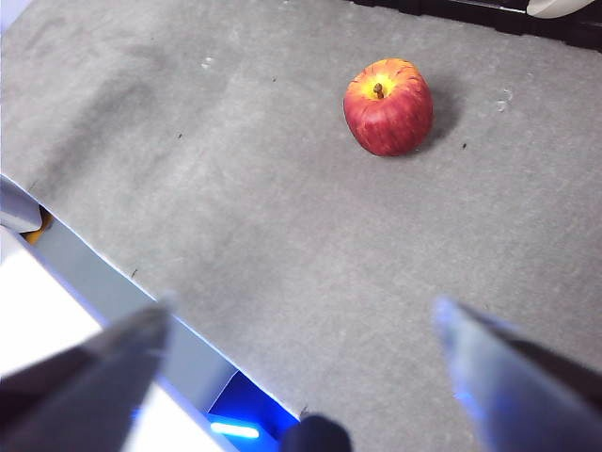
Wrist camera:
Measure the straight-line distance from the spot at pixel (572, 282) to the spot at pixel (365, 56). In cm, please.
27.7 centimeters.

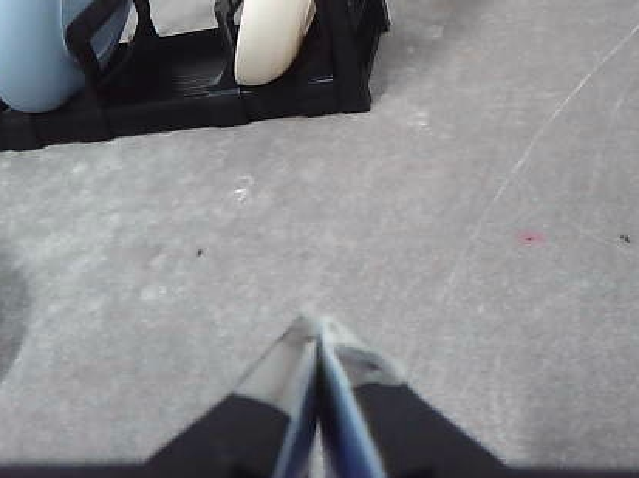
Measure the straight-line distance from the spot at pixel (488, 8) to the spot at pixel (461, 158). In cm, please.
17.2 centimeters.

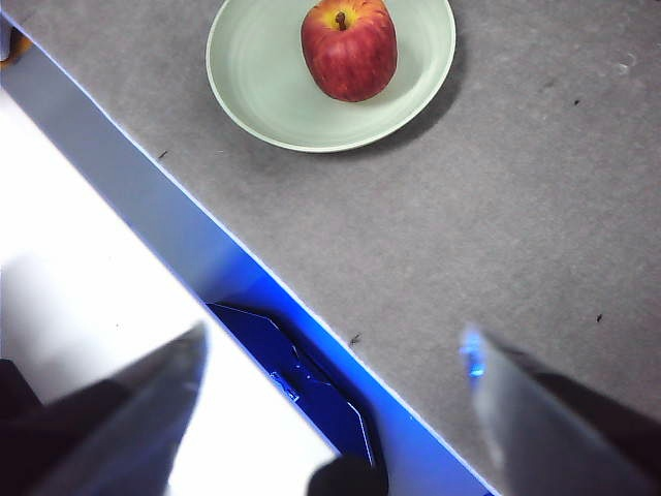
Measure the straight-line distance from the spot at pixel (384, 183) to the spot at pixel (644, 191). In cm, please.
18.4 centimeters.

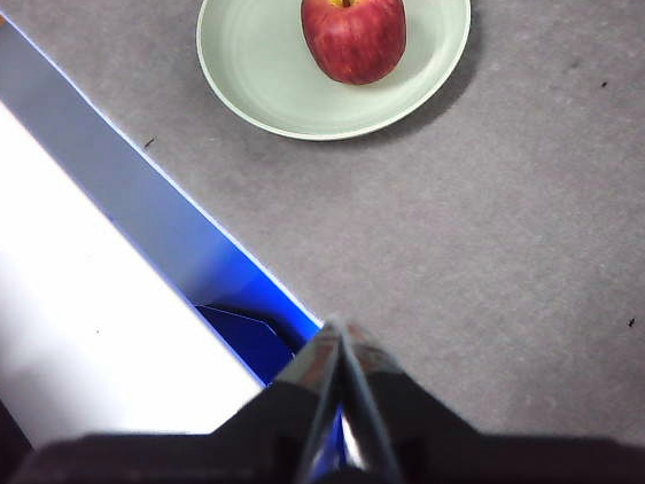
Measure the straight-line distance from the spot at pixel (43, 196) to the spot at pixel (441, 275). In cm, please.
29.6 centimeters.

